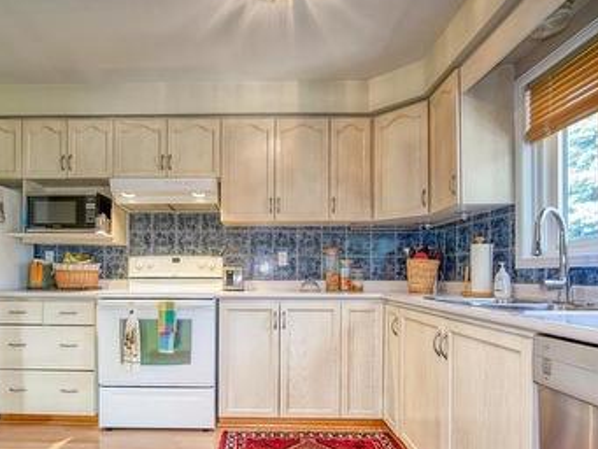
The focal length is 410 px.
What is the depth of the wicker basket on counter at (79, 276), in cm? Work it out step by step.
Edges: (54, 276), (99, 276)
Physical span ~ 34.0 cm
Span in pixels = 99 - 54 = 45 px
Distance from the camera = focal length * physical span / span in pixels = 410 * 34.0 / 45 = 309.8 cm
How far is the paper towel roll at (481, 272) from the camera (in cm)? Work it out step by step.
Edges: (481, 242), (480, 295)
Physical span ~ 30.1 cm
Span in pixels = sqrt((481 - 480)**2 + (295 - 242)**2) = 53 px
Distance from the camera = focal length * physical span / span in pixels = 410 * 30.1 / 53 = 232.8 cm
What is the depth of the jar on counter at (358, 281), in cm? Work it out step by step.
Edges: (357, 267), (357, 292)
Physical span ~ 19.3 cm
Span in pixels = 292 - 267 = 25 px
Distance from the camera = focal length * physical span / span in pixels = 410 * 19.3 / 25 = 316.5 cm
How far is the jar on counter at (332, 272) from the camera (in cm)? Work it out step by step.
Edges: (330, 246), (332, 292)
Physical span ~ 34.8 cm
Span in pixels = sqrt((332 - 330)**2 + (292 - 246)**2) = 46 px
Distance from the camera = focal length * physical span / span in pixels = 410 * 34.8 / 46 = 310.2 cm
